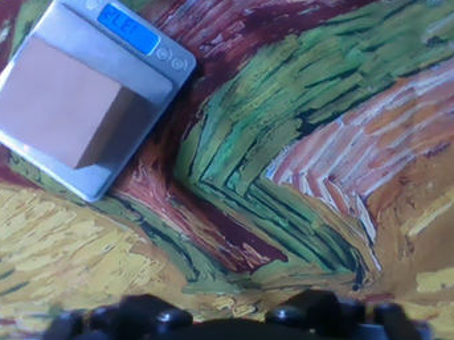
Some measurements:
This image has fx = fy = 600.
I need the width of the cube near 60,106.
0.071m

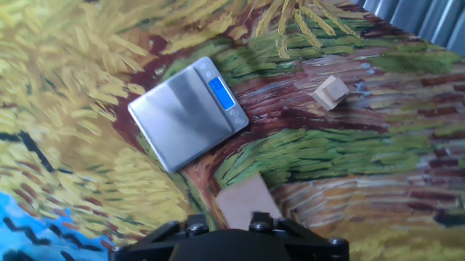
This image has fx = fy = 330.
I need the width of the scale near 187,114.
0.125m

